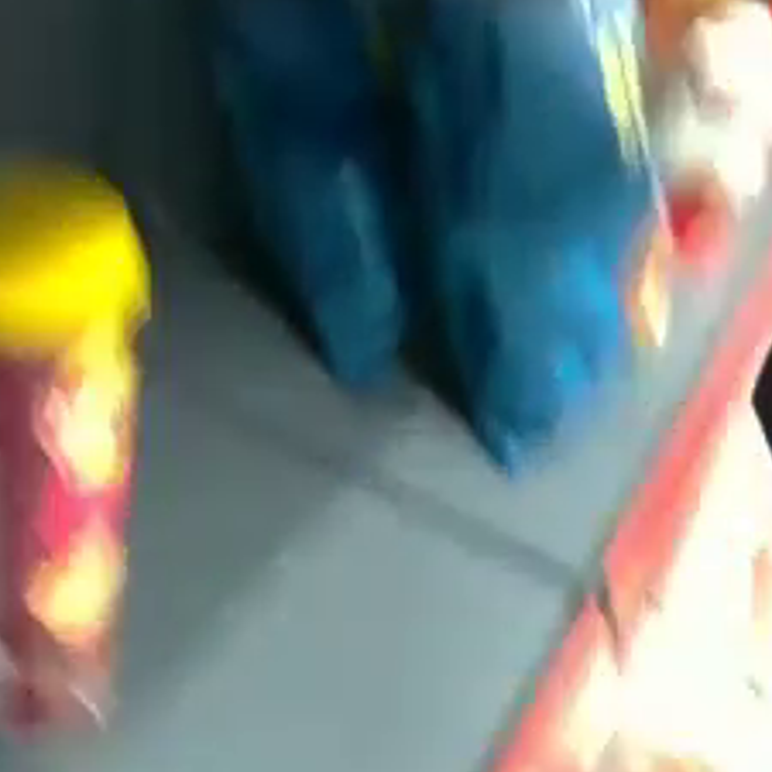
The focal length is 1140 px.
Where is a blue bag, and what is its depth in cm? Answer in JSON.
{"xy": [543, 241], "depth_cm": 47.6}
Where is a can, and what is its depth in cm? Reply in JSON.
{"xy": [8, 238], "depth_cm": 27.7}
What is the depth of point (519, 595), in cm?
48.9
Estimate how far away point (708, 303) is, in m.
0.700
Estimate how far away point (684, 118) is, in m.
0.678
